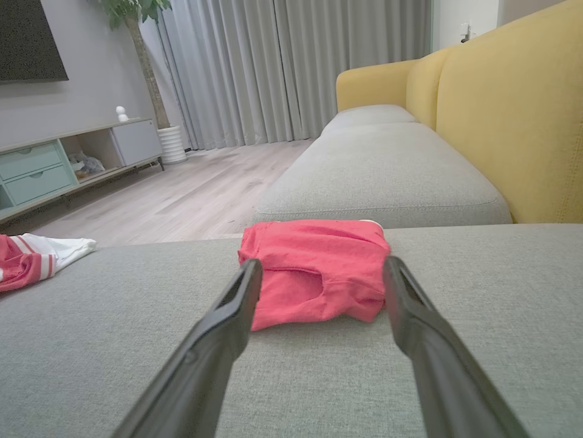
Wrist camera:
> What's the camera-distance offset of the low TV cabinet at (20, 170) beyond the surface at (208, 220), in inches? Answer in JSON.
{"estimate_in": 10.0}
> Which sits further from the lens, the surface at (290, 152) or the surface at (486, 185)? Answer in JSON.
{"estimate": "surface at (290, 152)"}
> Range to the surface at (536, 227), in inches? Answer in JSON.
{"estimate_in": 15.0}
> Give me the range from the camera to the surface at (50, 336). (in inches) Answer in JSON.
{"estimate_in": 11.8}
